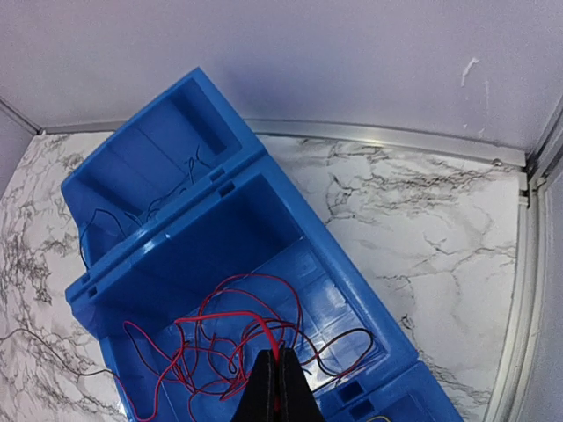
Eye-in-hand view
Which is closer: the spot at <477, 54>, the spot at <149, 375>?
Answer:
Of the spot at <149, 375> and the spot at <477, 54>, the one nearer the lens is the spot at <477, 54>.
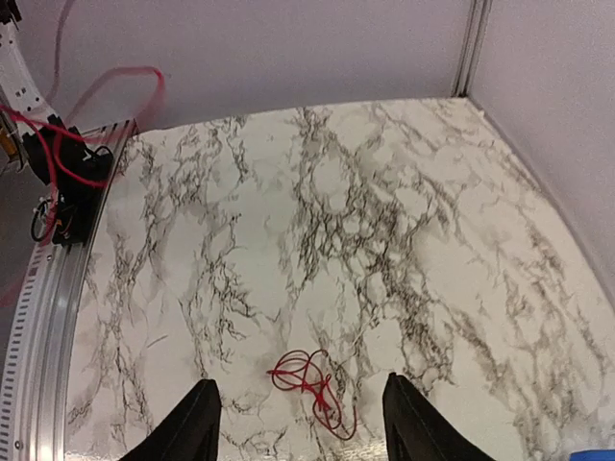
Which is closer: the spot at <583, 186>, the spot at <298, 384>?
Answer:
Of the spot at <298, 384> and the spot at <583, 186>, the one nearer the lens is the spot at <298, 384>.
